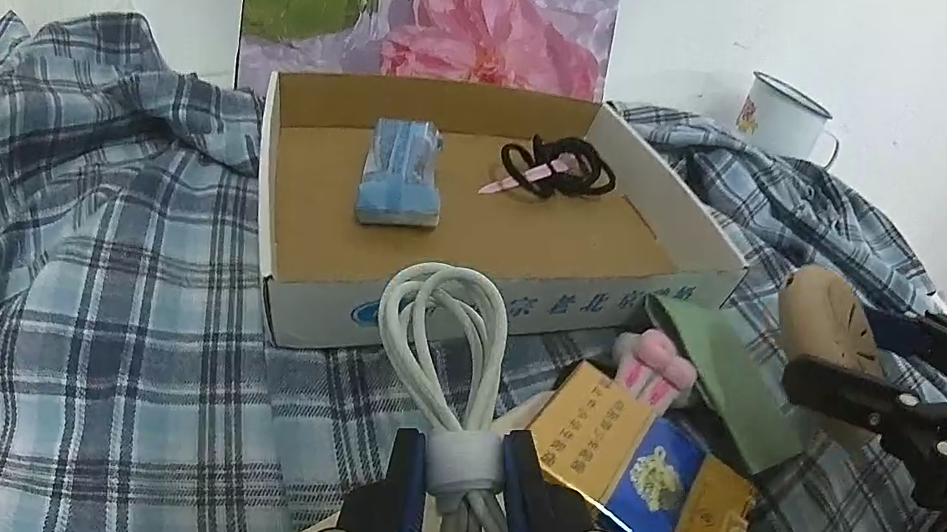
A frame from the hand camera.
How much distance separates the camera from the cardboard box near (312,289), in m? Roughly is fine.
0.17 meters, roughly.
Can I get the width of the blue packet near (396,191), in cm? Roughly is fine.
My estimate is 4 centimeters.
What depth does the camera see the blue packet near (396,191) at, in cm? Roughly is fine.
Looks like 24 centimeters.
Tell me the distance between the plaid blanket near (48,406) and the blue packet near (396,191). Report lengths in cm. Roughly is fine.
Somewhere around 19 centimeters.
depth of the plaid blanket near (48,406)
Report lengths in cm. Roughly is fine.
15 centimeters from the camera.
